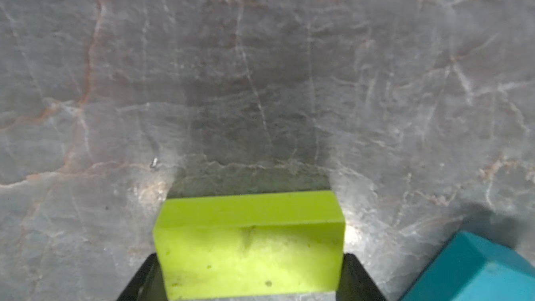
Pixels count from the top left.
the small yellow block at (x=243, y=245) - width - 3.3 centimeters
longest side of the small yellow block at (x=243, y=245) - 6.0 centimeters
